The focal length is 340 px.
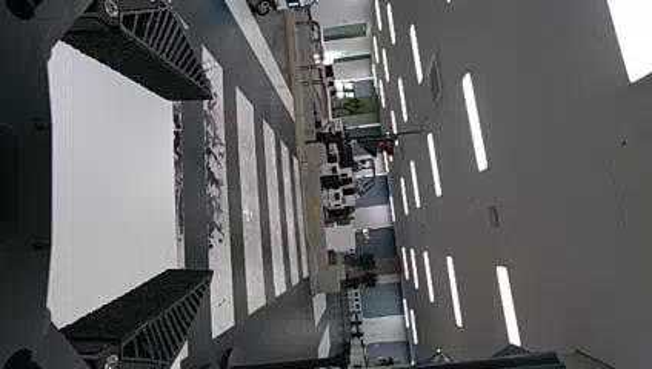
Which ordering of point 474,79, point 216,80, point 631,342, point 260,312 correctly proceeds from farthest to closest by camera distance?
point 474,79, point 260,312, point 216,80, point 631,342

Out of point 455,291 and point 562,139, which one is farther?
point 455,291

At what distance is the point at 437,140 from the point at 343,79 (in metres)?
9.351

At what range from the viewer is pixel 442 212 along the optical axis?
6.431 m

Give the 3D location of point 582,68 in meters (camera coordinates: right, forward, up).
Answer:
(1.692, 2.233, 0.775)

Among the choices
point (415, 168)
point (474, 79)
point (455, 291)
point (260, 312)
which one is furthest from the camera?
point (415, 168)

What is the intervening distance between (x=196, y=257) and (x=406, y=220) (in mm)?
9431

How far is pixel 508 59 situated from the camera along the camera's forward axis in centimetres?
322.3

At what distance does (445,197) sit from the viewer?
20.156 ft

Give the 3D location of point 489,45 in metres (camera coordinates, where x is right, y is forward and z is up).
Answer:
(1.720, 3.601, 1.497)

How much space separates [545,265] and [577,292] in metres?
0.435

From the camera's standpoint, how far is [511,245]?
3.607m

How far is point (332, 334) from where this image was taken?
8957mm

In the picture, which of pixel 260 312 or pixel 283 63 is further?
pixel 283 63

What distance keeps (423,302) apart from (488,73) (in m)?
7.300

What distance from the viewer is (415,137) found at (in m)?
8.022

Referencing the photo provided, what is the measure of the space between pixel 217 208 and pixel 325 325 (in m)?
5.894

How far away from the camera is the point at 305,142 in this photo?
6.936 meters

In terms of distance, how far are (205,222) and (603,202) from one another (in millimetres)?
2709

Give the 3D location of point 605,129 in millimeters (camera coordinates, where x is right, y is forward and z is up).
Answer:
(1732, 2094, 337)

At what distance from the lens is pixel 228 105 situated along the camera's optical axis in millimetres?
3149

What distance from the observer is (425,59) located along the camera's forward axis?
21.085ft

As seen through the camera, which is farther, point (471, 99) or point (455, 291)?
point (455, 291)
